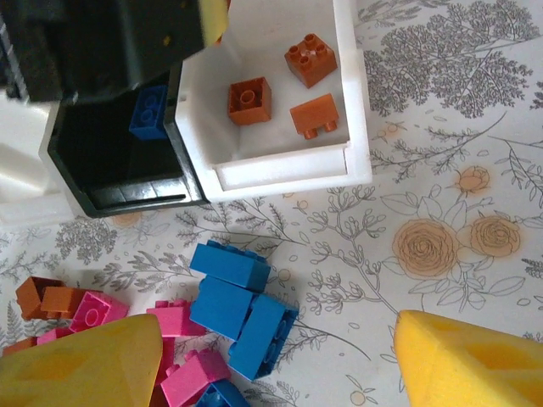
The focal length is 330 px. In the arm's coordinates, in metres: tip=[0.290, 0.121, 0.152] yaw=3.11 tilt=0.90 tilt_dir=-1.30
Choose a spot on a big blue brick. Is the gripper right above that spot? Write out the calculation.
Big blue brick: pixel (243, 269)
Going straight down, the gripper lands at: (353, 337)
Offset right in the image ≈ -0.062 m
Offset up in the image ≈ 0.043 m
Image right, in the arm's axes = (cos(yaw), sin(yaw)) = (cos(3.11), sin(3.11)) = (-1.000, 0.032)
Image up, in the arm's axes = (-sin(yaw), cos(yaw)) = (-0.032, -1.000)
Move = offset right · image right + offset up · image up = -0.062 · (-1.000, 0.032) + 0.043 · (-0.032, -1.000) = (0.061, -0.045) m
Goal = tip + move = (0.290, 0.121) + (0.061, -0.045) = (0.351, 0.076) m
Distance to move = √(0.061² + (-0.045)²) = 0.076 m
Lined up (within 0.02 m)? 0.076 ≥ 0.02, so no
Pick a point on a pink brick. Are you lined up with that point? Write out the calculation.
Pink brick: pixel (204, 368)
Going straight down, the gripper lands at: (353, 337)
Offset right in the image ≈ -0.091 m
Offset up in the image ≈ -0.017 m
Image right, in the arm's axes = (cos(yaw), sin(yaw)) = (cos(3.11), sin(3.11)) = (-1.000, 0.032)
Image up, in the arm's axes = (-sin(yaw), cos(yaw)) = (-0.032, -1.000)
Move = offset right · image right + offset up · image up = -0.091 · (-1.000, 0.032) + (-0.017) · (-0.032, -1.000) = (0.092, 0.014) m
Goal = tip + move = (0.290, 0.121) + (0.092, 0.014) = (0.382, 0.135) m
Distance to move = √(0.092² + 0.014²) = 0.093 m
Lined up (within 0.02 m)? 0.093 ≥ 0.02, so no
